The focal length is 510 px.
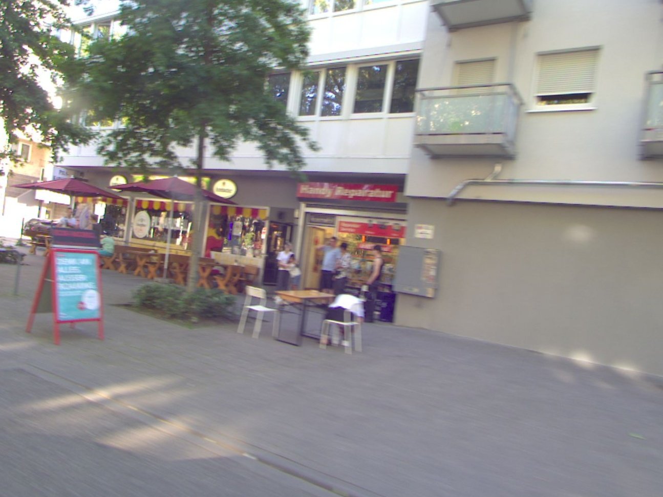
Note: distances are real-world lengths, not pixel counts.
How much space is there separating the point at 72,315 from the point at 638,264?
954cm

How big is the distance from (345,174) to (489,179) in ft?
12.8

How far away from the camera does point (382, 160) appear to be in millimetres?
12324

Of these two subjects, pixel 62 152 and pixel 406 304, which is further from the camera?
pixel 62 152

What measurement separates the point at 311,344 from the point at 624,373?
18.4ft

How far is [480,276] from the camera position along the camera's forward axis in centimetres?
1102

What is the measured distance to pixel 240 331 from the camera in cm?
828

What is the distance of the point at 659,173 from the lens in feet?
30.9

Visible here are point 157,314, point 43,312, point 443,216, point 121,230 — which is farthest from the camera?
point 121,230

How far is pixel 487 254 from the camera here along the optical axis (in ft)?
36.1

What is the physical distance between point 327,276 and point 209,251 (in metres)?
4.83

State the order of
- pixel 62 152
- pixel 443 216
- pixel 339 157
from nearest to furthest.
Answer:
pixel 443 216 < pixel 339 157 < pixel 62 152

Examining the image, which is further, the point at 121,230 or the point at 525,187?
the point at 121,230

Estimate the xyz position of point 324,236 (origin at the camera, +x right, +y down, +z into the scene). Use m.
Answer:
(-0.24, -0.34, 15.24)

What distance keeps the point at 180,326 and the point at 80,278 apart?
7.02ft

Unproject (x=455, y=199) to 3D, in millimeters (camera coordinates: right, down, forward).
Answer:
(2703, -1034, 11299)

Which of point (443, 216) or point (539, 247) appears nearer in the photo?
point (539, 247)

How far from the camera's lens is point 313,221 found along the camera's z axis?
1441 cm

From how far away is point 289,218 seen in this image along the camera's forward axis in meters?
14.8

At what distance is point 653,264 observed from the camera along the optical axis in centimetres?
954

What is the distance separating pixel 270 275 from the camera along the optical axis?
56.5ft

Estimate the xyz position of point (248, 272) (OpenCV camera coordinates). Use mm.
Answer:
(-2555, 688, 15245)

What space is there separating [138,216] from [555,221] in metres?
14.0
